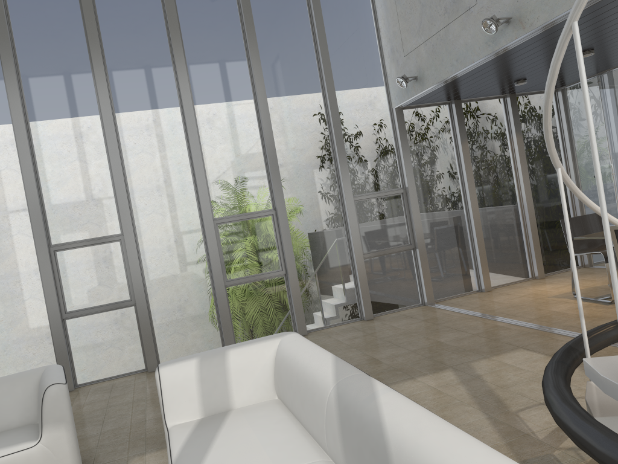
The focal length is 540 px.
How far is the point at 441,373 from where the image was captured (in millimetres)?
4405

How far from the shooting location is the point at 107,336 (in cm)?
614

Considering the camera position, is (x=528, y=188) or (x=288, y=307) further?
(x=528, y=188)

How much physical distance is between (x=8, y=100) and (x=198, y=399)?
449cm

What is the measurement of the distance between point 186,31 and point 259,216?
7.89 feet

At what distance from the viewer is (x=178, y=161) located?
641cm

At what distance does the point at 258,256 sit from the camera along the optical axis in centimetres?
667

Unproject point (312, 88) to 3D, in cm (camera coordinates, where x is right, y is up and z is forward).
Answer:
(5, 185, 692)

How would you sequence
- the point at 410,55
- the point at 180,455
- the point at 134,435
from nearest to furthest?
the point at 180,455 < the point at 134,435 < the point at 410,55

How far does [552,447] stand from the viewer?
9.47 feet

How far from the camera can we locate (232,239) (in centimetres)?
658

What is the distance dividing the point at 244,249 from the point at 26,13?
3.60 metres

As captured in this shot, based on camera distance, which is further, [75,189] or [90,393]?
[75,189]

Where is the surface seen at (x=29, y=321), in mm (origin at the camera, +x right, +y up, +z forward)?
(-3088, -983, 5908)

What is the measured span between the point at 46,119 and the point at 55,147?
1.08 feet

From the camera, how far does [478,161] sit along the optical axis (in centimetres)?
762

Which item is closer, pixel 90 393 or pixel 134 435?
pixel 134 435

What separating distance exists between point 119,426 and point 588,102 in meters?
4.25

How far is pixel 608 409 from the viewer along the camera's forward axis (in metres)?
1.89

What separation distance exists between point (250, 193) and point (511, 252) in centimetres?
389

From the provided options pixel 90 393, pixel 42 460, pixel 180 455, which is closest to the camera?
pixel 180 455

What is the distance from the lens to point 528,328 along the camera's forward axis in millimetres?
5282

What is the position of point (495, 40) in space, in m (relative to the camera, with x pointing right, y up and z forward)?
(1.76, 1.81, 5.05)
